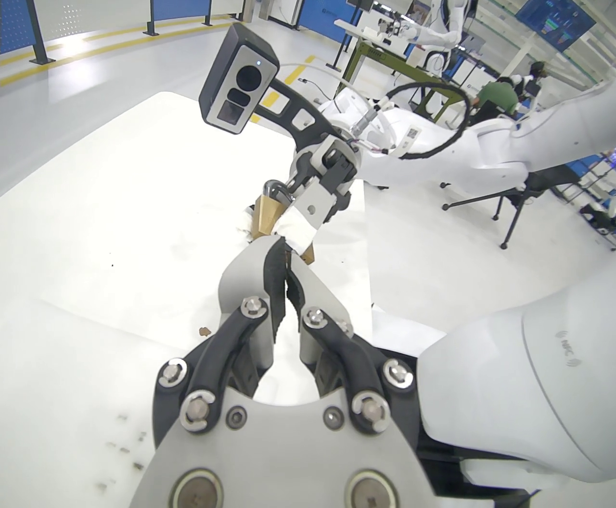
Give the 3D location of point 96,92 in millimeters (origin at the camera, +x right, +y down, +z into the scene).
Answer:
(-1395, -1181, 1522)

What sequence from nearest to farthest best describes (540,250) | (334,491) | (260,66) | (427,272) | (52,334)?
(334,491), (260,66), (52,334), (427,272), (540,250)

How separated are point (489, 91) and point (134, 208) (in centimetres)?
397.5

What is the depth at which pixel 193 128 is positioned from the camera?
0.522 meters

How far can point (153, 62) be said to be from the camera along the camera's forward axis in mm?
2040

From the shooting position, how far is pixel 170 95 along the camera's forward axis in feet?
1.893

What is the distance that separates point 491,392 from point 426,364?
122 millimetres

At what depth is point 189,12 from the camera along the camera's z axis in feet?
9.238

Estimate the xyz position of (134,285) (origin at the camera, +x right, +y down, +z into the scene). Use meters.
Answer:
(-0.200, 0.037, 0.287)

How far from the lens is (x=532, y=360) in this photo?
237 millimetres

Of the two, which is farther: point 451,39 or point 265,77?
point 451,39

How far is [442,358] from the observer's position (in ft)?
1.142

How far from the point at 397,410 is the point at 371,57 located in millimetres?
1795

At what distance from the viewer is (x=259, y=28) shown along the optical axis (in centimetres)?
387.5

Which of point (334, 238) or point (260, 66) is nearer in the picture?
point (260, 66)

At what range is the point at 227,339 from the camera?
0.075 meters

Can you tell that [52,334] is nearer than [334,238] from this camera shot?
Yes

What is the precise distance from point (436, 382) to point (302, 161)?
38.7 cm

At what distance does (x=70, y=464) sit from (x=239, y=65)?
35.3 centimetres

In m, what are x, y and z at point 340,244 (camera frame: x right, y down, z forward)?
(0.099, -0.025, 0.456)

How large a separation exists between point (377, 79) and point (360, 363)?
16.721ft

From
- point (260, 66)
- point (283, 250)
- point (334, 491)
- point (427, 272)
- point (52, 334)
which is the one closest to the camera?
point (334, 491)

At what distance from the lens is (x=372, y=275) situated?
1.334 metres
